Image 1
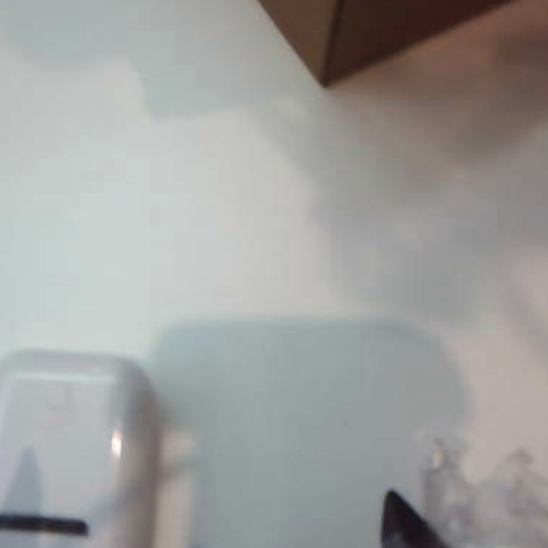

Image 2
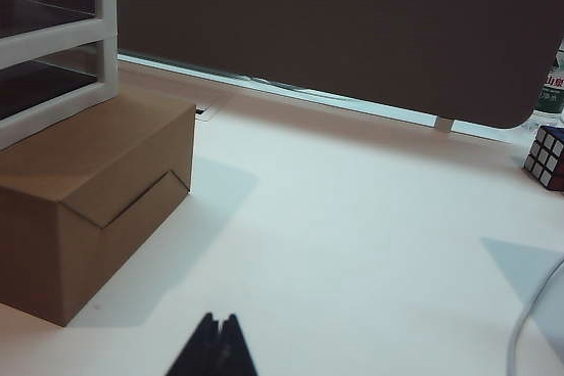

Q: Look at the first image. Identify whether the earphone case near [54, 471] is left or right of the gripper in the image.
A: I'd say left.
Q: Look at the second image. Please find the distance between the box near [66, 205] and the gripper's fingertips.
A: That's about 7.5 inches.
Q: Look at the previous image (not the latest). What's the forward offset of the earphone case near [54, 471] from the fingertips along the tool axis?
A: 1.7 inches in the pointing direction.
